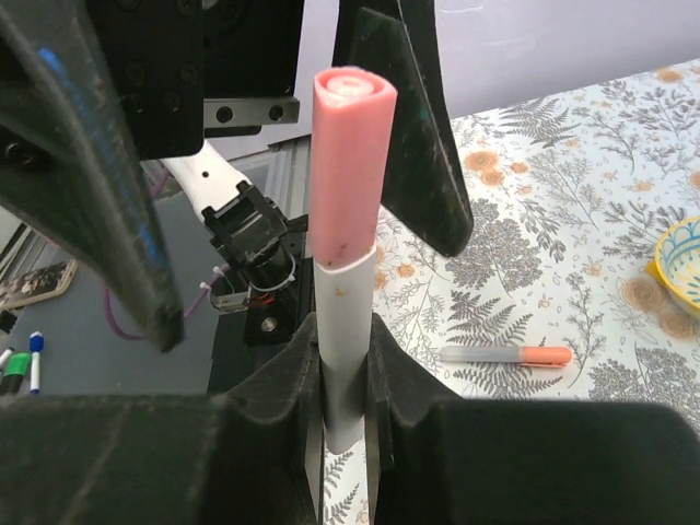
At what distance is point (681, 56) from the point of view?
0.649 m

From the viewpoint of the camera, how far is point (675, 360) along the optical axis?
380 mm

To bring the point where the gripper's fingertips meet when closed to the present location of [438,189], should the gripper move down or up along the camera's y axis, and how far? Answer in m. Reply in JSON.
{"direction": "up", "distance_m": 0.040}

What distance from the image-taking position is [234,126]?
0.500 feet

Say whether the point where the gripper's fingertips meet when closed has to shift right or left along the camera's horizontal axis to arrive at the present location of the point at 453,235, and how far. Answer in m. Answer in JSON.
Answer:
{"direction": "right", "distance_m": 0.029}

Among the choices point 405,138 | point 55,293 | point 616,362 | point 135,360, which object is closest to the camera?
point 405,138

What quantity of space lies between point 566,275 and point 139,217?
18.64 inches

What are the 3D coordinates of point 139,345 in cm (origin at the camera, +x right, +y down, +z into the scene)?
(-28.4, 10.5, 57.5)

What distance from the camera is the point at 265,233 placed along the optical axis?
0.477 meters

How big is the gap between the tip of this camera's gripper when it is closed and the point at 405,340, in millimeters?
330

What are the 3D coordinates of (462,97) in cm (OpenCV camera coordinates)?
(18.3, -27.8, 70.1)

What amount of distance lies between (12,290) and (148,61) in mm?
794

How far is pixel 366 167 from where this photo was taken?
0.066 meters

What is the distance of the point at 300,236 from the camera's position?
608 mm

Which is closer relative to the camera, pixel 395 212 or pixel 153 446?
pixel 153 446

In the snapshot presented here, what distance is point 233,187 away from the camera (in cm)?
46.1

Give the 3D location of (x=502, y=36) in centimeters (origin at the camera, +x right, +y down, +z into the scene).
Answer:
(22.4, -34.0, 62.8)

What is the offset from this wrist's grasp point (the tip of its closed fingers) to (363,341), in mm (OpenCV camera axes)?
(5, -2, -48)

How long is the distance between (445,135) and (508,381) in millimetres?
350

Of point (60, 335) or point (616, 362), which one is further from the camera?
point (60, 335)

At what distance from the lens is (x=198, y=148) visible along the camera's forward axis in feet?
0.465

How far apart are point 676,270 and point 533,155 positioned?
0.244 meters

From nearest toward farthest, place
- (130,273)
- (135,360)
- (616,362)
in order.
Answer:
(130,273) → (616,362) → (135,360)

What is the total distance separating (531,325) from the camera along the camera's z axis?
0.438m

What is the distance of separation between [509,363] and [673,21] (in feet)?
1.892

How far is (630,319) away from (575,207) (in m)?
0.160

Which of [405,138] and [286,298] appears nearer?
[405,138]
